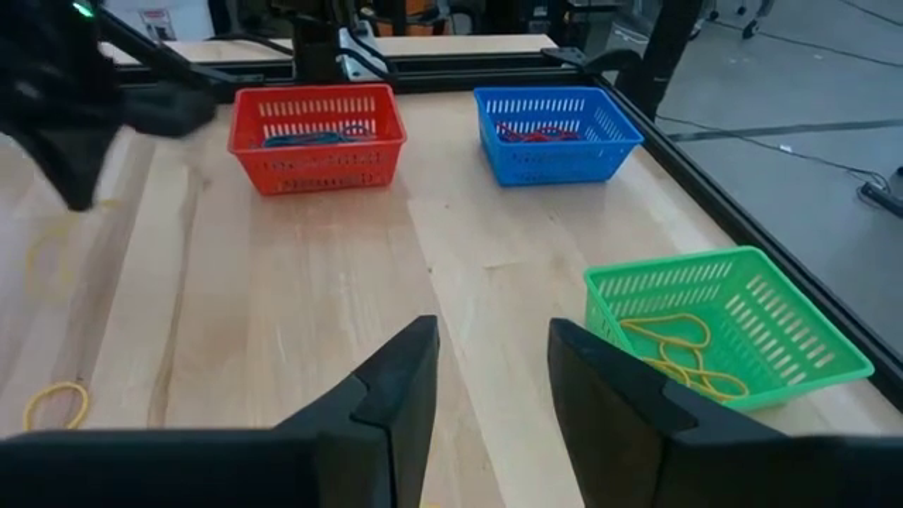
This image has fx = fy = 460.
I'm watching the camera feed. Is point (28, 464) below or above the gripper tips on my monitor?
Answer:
below
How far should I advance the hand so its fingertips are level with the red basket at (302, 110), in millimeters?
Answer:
~399 mm
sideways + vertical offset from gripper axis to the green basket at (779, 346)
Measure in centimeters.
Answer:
22.8 cm right; 12.2 cm down
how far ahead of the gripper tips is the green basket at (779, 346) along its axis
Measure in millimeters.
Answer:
~191 mm
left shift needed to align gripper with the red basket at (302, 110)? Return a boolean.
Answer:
true
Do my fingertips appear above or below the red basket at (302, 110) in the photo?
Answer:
below
